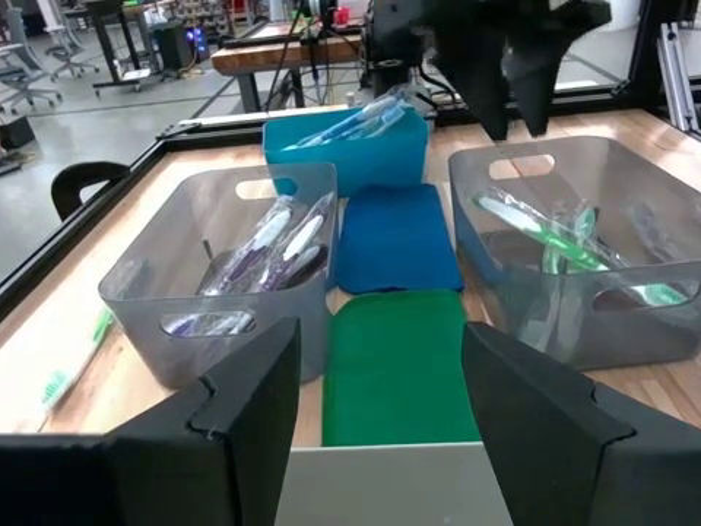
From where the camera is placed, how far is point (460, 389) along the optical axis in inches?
11.63

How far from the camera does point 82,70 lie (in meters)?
5.311

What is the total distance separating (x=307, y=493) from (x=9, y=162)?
4443mm

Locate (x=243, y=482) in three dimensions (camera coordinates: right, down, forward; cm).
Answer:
(-1.5, 3.0, 6.3)

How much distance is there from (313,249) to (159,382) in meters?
0.162

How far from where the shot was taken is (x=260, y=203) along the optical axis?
446mm

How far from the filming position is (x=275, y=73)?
1748 mm

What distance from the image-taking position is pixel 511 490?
0.083 meters

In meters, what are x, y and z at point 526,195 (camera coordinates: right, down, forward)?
(0.164, -0.063, 0.445)

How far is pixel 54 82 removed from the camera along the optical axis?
207.34 inches

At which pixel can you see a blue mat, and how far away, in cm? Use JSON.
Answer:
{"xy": [393, 233], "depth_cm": 46.3}

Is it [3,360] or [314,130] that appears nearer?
[3,360]

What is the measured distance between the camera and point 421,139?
1.724ft

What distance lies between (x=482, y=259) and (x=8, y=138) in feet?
14.559

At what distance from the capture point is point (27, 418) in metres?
0.310

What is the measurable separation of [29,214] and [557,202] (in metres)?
3.212

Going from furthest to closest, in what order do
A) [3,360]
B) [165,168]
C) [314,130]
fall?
[165,168] > [314,130] > [3,360]

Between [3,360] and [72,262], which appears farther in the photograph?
[72,262]
